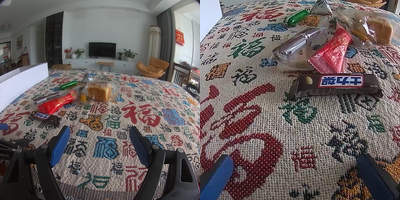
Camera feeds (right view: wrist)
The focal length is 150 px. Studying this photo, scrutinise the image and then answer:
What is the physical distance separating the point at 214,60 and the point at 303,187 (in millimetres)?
225

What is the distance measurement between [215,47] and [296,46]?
0.178 m

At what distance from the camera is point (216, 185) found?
7.0cm

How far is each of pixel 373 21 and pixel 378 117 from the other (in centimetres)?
19.3

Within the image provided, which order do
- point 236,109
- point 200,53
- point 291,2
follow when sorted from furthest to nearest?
1. point 291,2
2. point 200,53
3. point 236,109

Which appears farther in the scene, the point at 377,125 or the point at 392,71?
the point at 392,71

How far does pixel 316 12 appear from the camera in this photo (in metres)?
0.344

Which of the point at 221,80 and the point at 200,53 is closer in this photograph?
the point at 221,80

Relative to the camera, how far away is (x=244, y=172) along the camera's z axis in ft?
0.328

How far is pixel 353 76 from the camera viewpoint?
0.483ft

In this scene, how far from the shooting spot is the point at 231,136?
121 mm

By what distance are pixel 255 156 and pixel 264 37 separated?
8.29 inches

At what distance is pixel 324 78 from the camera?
14.3 centimetres

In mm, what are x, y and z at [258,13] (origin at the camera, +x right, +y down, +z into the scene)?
(-117, -255, 364)

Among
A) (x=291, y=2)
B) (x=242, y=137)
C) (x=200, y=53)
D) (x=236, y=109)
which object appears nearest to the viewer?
(x=242, y=137)

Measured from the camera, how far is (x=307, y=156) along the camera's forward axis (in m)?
0.111

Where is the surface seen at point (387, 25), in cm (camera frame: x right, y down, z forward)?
(16.8, -14.7, 22.1)

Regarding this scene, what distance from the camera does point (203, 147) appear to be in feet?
0.364

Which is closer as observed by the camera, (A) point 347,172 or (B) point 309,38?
(A) point 347,172

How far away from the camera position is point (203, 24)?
0.267m

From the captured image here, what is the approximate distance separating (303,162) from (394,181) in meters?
0.070

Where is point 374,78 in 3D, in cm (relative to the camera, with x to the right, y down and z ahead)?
(8.4, -2.6, 15.0)

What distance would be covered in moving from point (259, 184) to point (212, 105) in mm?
102
